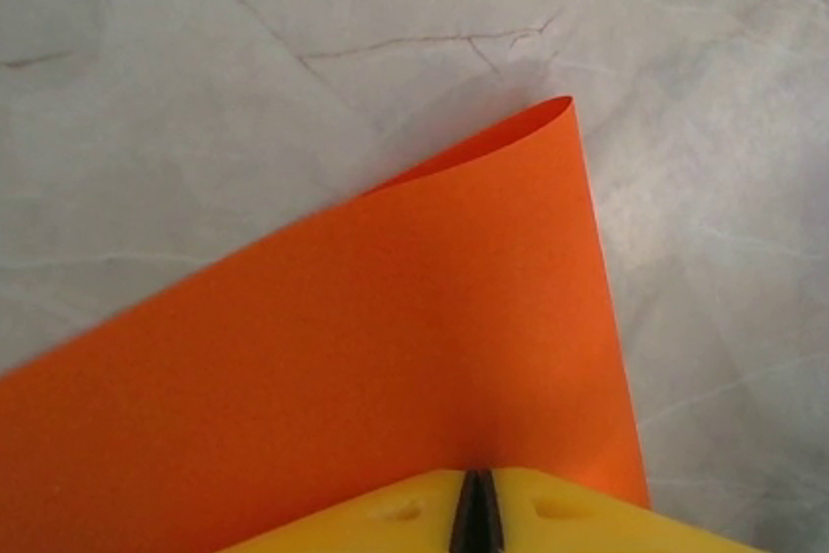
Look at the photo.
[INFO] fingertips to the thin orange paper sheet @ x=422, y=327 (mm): left 6, up 26, back 1
